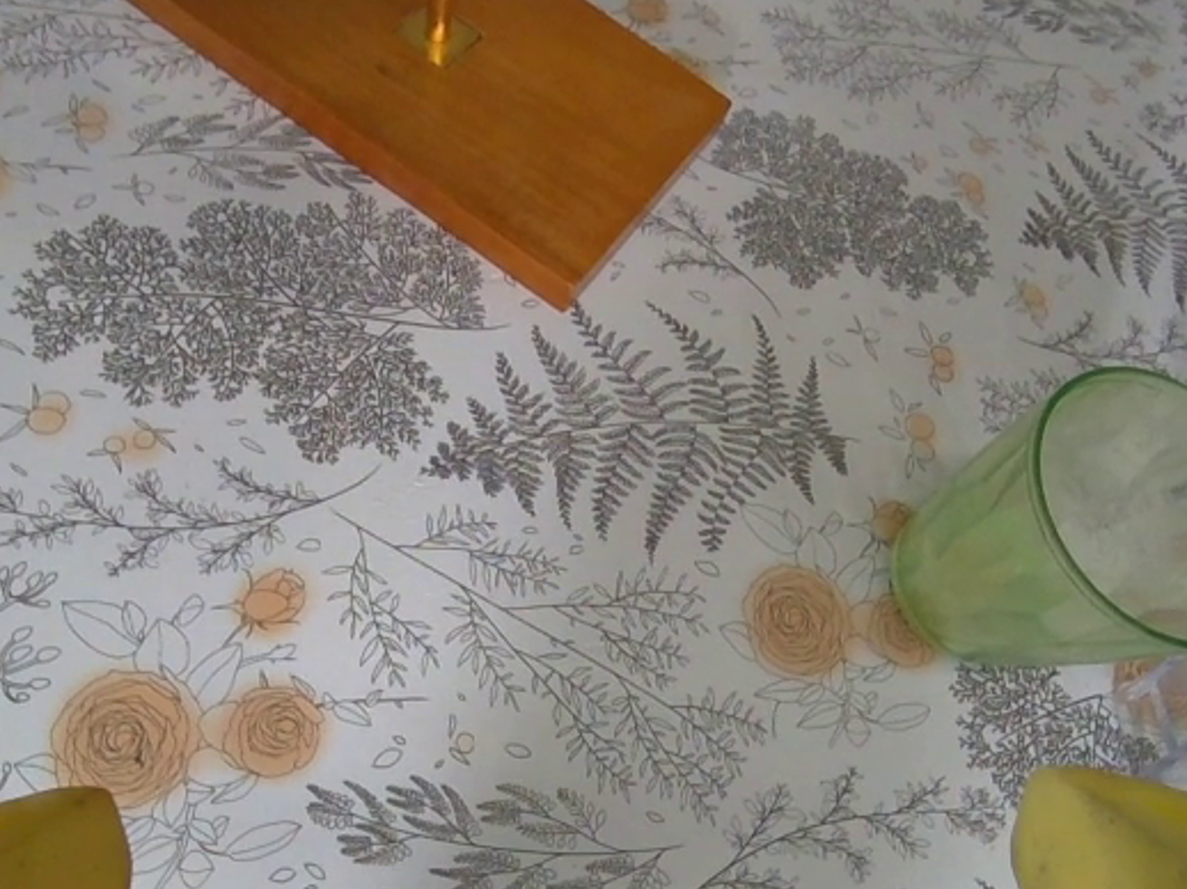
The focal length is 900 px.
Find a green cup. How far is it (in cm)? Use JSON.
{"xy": [1105, 535], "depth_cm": 30.1}
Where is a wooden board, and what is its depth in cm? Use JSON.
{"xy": [539, 145], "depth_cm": 33.8}
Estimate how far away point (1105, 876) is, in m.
0.08
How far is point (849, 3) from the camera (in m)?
0.43
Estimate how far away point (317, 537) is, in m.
0.29
